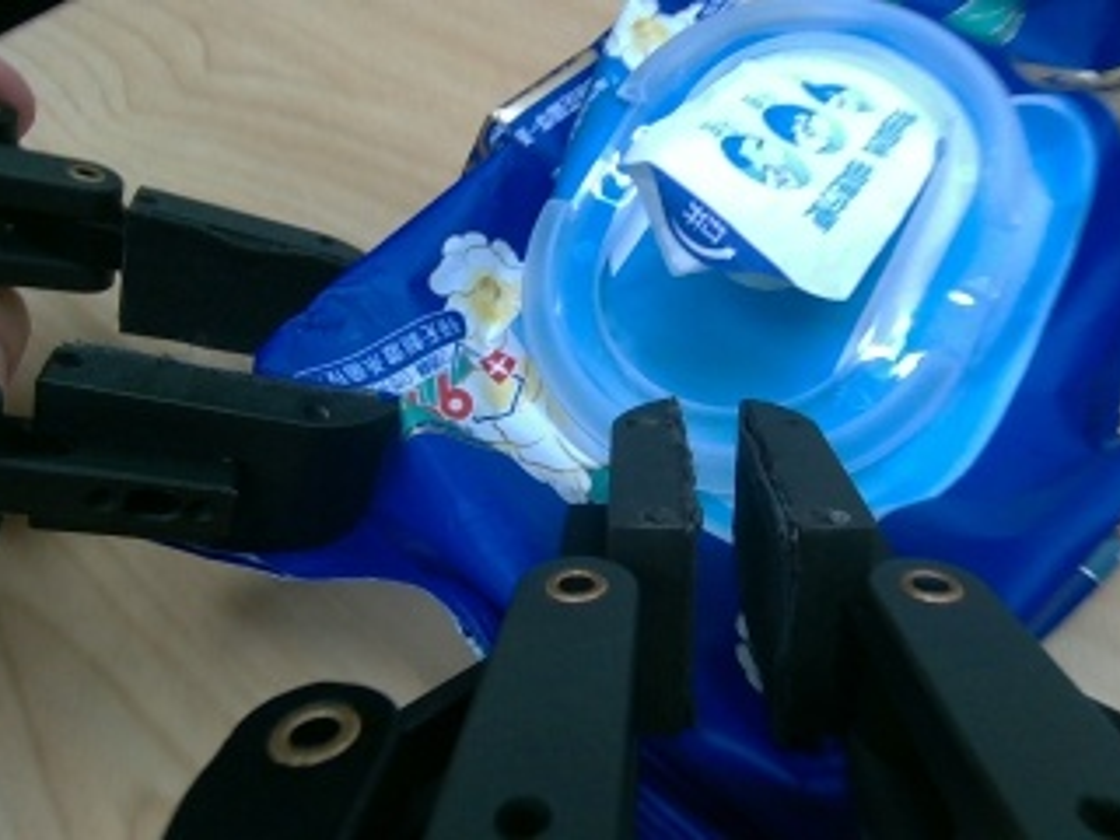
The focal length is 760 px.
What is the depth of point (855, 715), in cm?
7.1
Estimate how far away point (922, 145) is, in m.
0.116
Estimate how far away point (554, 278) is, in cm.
12.0
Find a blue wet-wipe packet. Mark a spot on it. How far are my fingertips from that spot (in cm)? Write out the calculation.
Where the fingertips would meet: pixel (705, 463), depth ≈ 11.2 cm
Blue wet-wipe packet: pixel (1041, 376), depth ≈ 10.1 cm
Forward = object depth - fingertip depth = 10.1 - 11.2 = -1.1 cm
Right of the fingertips ≈ 4.4 cm
Down from the fingertips ≈ -1.2 cm
Distance = √(forward² + right² + down²) = √((-1.1)² + 4.4² + (-1.2)²) = 4.7 cm
